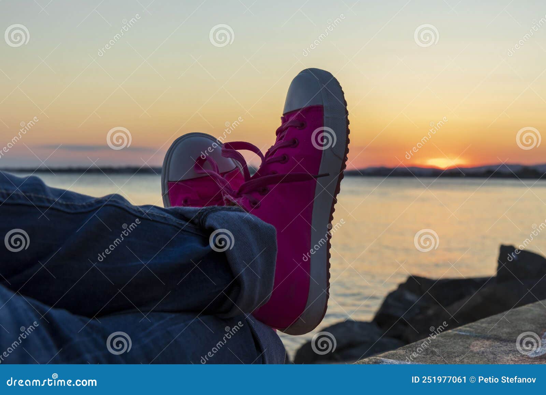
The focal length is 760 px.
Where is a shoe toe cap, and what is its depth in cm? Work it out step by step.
Pixel: (303, 92)
Edge pixels: (285, 113), (316, 76)
Apparent size = sqrt((316 - 285)^2 + (113 - 76)^2) = 48 px
Real size ≈ 5.2 cm
Distance = focal length * real size / apparent size = 760 * 5.2 / 48 = 82.3 cm
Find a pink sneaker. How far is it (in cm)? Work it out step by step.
Pixel: (299, 199)
Edge pixels: (288, 333), (310, 70)
Apparent size = sqrt((310 - 288)^2 + (333 - 70)^2) = 264 px
Real size ≈ 24.6 cm
Distance = focal length * real size / apparent size = 760 * 24.6 / 264 = 70.8 cm
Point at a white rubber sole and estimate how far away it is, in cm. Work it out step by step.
Pixel: (324, 199)
Edge pixels: (311, 330), (334, 79)
Apparent size = sqrt((334 - 311)^2 + (330 - 79)^2) = 252 px
Real size ≈ 24.3 cm
Distance = focal length * real size / apparent size = 760 * 24.3 / 252 = 73.3 cm
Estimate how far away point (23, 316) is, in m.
0.456
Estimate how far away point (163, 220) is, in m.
0.516
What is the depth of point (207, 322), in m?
0.520
